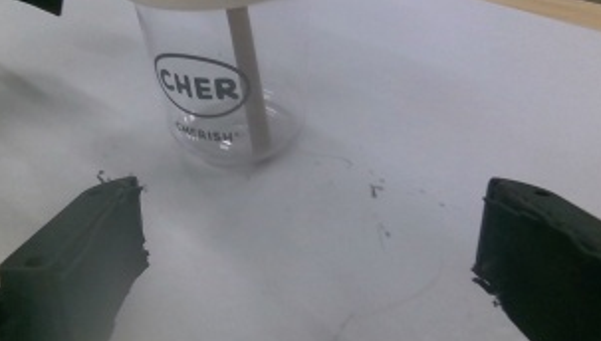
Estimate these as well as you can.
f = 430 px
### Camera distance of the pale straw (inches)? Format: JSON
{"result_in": 6.8}

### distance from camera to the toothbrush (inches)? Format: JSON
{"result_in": null}

